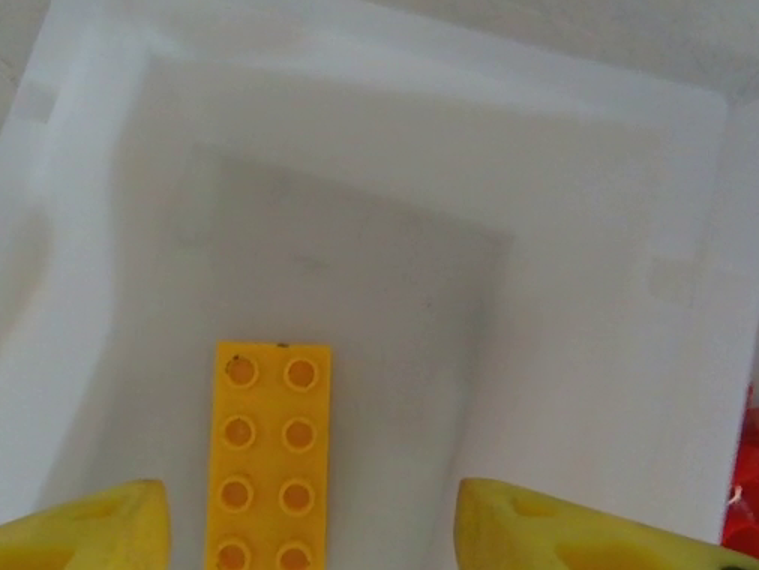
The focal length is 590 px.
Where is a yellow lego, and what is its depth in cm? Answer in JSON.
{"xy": [270, 416], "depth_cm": 15.9}
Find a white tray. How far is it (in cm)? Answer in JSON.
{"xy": [522, 236], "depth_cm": 16.8}
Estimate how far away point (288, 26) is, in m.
0.105
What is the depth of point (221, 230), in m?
0.176
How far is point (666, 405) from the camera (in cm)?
9.4
